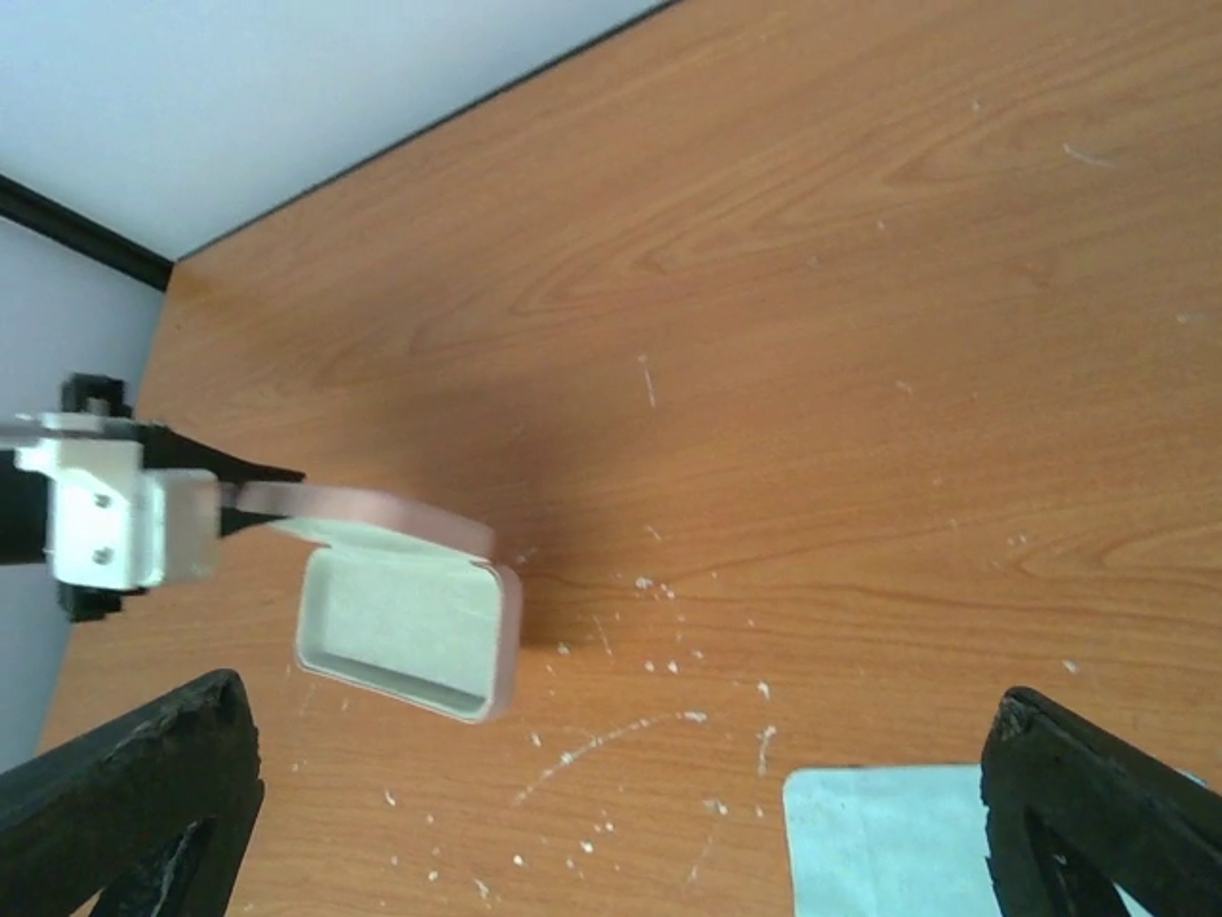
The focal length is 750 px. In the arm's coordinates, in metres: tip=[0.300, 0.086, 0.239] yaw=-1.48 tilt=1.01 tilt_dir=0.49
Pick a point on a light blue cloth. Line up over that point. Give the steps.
Light blue cloth: at (888, 841)
Going straight down, the gripper lands at: (954, 753)
Gap right in the image: about -0.028 m
Gap up in the image: about -0.030 m
Image right, in the arm's axes = (cos(yaw), sin(yaw)) = (cos(-1.48), sin(-1.48)) = (0.091, -0.996)
Image up, in the arm's axes = (-sin(yaw), cos(yaw)) = (0.996, 0.091)
Move = gap right * image right + gap up * image up = -0.028 * (0.091, -0.996) + (-0.030) * (0.996, 0.091) = (-0.032, 0.025) m
Goal = tip + move = (0.300, 0.086) + (-0.032, 0.025) = (0.268, 0.111) m
Length of the move = sqrt((-0.032)^2 + 0.025^2) = 0.041 m
Lined up to begin with (within 0.02 m)? 0.041 >= 0.02, so no
